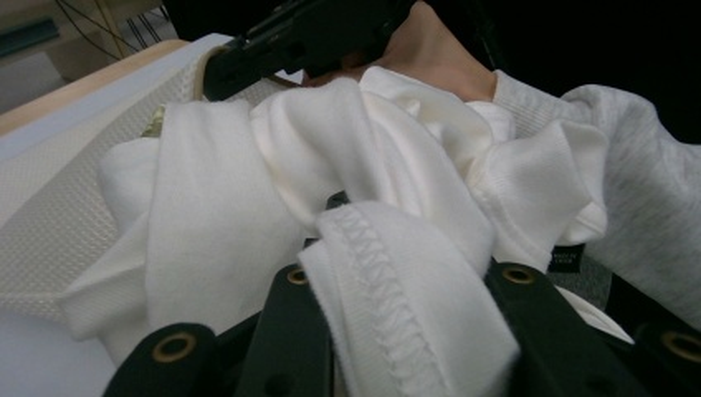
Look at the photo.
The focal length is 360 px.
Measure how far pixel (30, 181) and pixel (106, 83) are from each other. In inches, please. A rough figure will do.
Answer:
approximately 8 inches
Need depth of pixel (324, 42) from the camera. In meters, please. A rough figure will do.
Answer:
approximately 0.20 meters
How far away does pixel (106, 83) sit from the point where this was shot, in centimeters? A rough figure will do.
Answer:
approximately 47 centimeters
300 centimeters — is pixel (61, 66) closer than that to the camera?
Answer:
yes
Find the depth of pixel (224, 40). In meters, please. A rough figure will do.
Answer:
approximately 0.54 meters
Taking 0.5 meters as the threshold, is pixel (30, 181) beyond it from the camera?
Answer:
no
